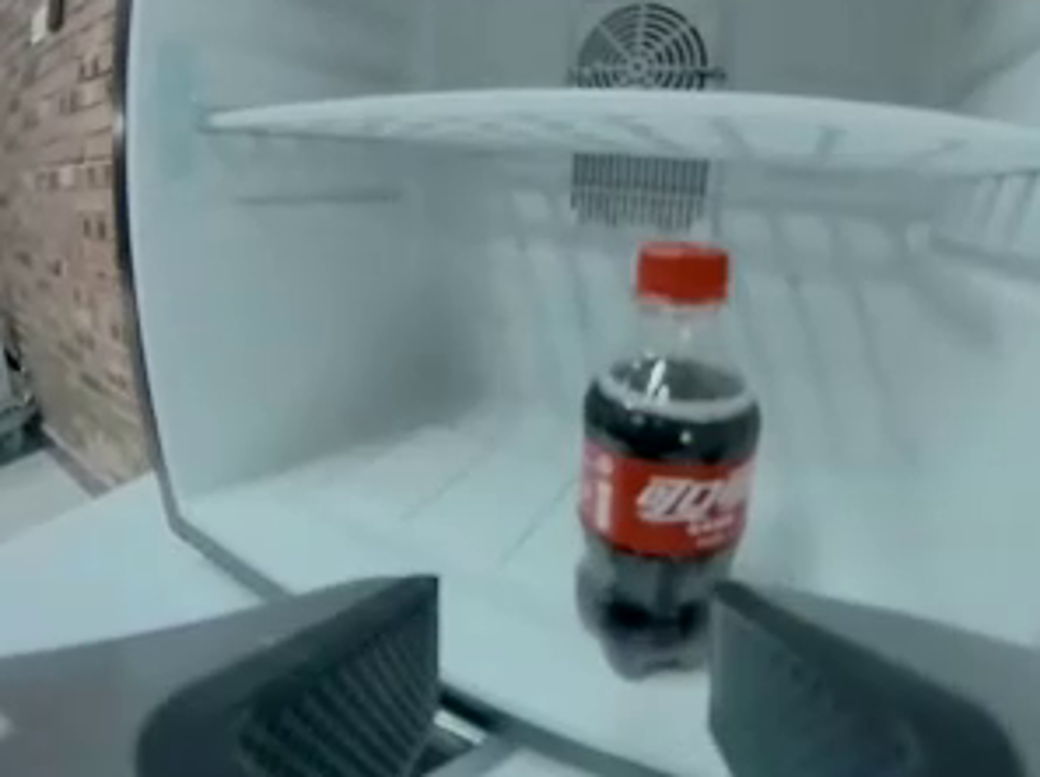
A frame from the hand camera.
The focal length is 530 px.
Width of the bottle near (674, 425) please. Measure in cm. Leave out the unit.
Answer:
5.3
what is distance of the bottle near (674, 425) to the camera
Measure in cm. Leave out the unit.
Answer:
15.4
